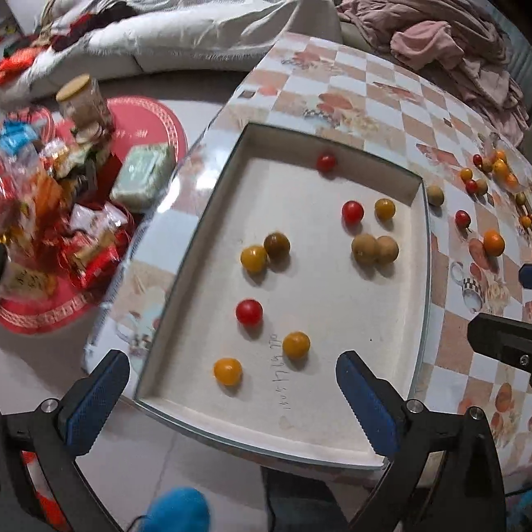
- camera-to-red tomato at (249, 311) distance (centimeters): 19.1
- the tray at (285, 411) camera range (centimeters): 18.4
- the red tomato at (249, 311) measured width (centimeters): 2.1
